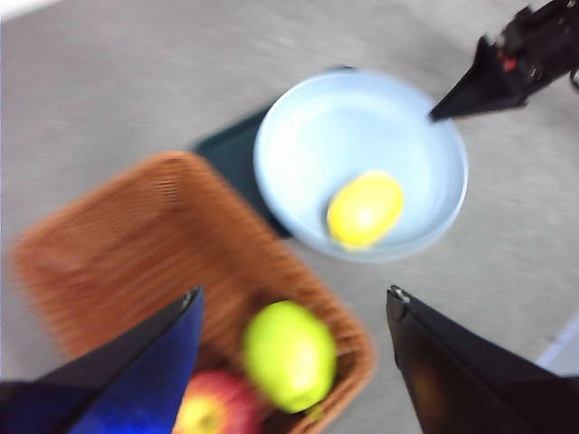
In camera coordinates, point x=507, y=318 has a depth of four hundred twenty-three millimetres.
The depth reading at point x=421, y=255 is four hundred fifty-one millimetres.
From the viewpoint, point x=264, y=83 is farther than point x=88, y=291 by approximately one hundred sixty millimetres.
